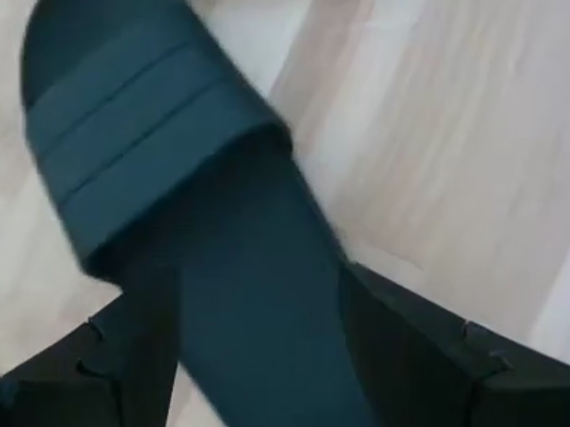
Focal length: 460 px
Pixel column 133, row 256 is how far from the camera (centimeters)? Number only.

17.2

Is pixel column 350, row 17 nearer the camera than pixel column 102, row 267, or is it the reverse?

pixel column 102, row 267

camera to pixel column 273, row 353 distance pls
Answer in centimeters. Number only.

18.4

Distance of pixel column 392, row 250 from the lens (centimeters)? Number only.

20.7

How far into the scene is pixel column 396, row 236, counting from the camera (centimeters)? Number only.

20.7

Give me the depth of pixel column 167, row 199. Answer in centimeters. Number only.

14.8

